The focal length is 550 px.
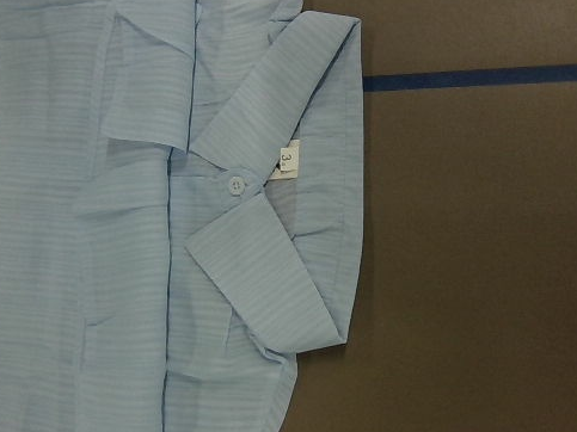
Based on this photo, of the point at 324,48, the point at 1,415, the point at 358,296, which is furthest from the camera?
the point at 1,415

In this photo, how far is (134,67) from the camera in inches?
15.07

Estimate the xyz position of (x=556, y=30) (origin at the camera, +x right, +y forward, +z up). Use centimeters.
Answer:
(15.3, 32.0, 10.6)

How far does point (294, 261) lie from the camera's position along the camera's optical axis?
33.3cm

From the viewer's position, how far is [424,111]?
1.091 ft

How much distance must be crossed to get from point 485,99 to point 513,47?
0.035 metres

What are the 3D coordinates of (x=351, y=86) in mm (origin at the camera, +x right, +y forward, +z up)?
(39, 344, 81)

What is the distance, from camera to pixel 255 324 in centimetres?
33.1

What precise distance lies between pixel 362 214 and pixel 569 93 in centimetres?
13.2

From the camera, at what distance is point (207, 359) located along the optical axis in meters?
0.345

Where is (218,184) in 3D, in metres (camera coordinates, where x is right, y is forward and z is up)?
(-0.046, 0.359, 0.021)

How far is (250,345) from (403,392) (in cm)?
9.3

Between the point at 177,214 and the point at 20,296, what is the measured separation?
0.134m

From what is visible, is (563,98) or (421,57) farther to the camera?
(421,57)

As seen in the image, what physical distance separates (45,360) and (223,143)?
19.3 cm

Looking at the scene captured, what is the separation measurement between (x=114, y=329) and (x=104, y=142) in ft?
0.426

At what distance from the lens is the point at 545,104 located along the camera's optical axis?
1.033 feet

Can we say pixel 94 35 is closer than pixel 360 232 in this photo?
No

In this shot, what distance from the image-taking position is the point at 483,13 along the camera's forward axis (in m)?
0.332

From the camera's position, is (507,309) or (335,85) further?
(335,85)

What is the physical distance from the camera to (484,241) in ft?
1.023

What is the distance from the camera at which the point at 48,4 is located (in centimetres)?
42.2

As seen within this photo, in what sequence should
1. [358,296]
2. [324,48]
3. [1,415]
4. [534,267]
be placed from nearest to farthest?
[534,267] → [358,296] → [324,48] → [1,415]
